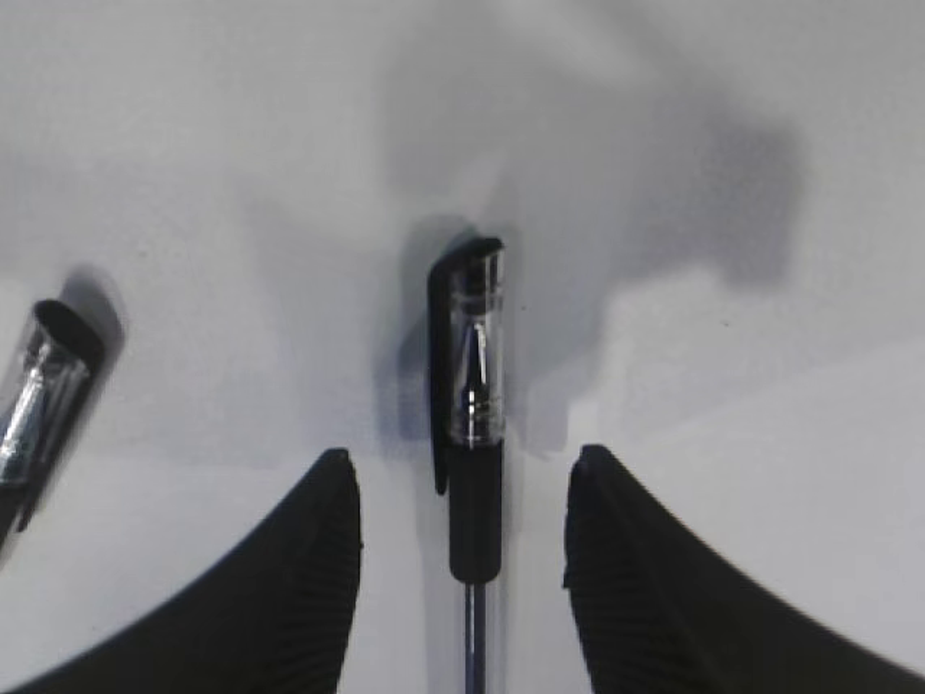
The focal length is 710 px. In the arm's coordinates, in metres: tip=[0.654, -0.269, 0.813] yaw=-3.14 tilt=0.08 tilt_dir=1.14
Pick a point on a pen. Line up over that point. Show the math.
Pen: pixel (473, 420)
Spot straight below the gripper: (459, 437)
Error right in the picture ≈ 0.003 m
Error up in the picture ≈ 0.003 m
Picture right, in the arm's axes = (cos(yaw), sin(yaw)) = (cos(-3.14), sin(-3.14)) = (-1.000, -0.002)
Picture up, in the arm's axes = (-sin(yaw), cos(yaw)) = (0.002, -1.000)
Move = error right × picture right + error up × picture up = 0.003 × (-1.000, -0.002) + 0.003 × (0.002, -1.000) = (-0.003, -0.003) m
Target = tip + move = (0.654, -0.269) + (-0.003, -0.003) = (0.651, -0.272) m
Distance to move = √((-0.003)² + (-0.003)²) = 0.004 m
Lined up to begin with (within 0.02 m)? 0.004 < 0.02, so yes
